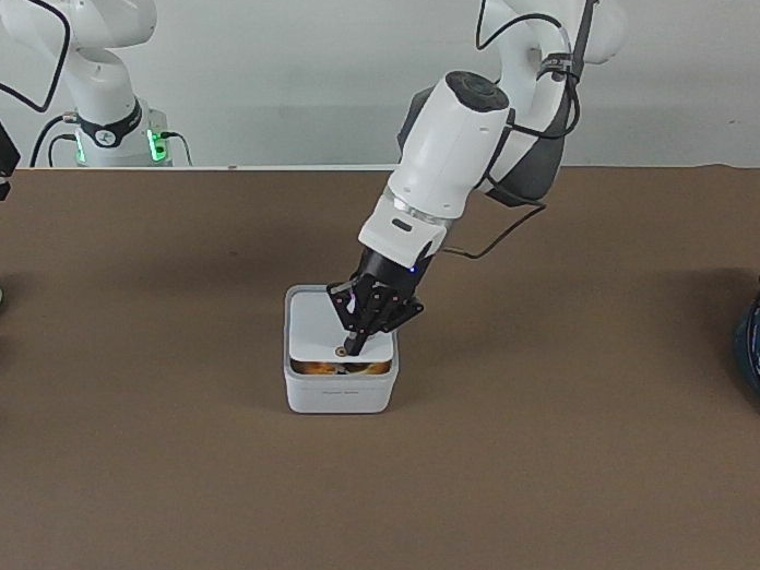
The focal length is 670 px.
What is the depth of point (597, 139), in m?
2.053
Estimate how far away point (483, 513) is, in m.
0.877
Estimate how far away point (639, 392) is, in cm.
98.2
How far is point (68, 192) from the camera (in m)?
1.202
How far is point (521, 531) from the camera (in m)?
0.863
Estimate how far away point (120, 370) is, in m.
0.988
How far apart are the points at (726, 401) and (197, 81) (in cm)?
146.2
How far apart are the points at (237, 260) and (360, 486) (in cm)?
43.0
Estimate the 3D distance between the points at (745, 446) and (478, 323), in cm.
40.3
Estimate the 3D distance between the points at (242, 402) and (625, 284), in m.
0.650
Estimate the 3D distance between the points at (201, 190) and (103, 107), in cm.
24.3
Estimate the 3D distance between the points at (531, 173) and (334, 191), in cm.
52.9
